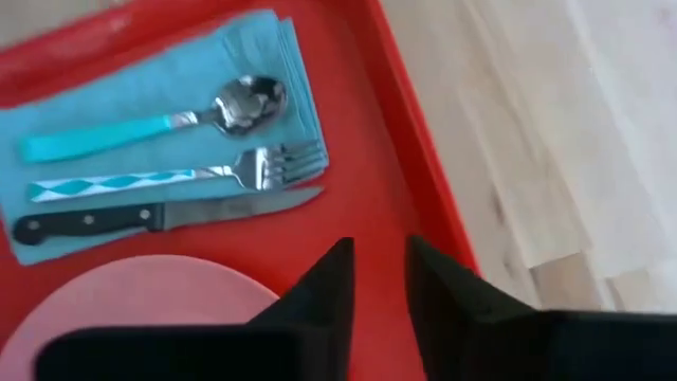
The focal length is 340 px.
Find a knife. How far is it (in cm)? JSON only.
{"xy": [163, 216], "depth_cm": 23.3}
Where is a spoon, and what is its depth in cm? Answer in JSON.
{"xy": [250, 102], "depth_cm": 23.9}
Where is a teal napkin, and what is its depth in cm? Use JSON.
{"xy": [172, 84], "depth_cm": 24.7}
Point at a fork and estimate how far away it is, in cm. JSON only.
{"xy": [273, 167], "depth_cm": 23.2}
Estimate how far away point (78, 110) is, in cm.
25.0
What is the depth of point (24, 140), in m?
0.244
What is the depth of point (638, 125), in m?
0.229
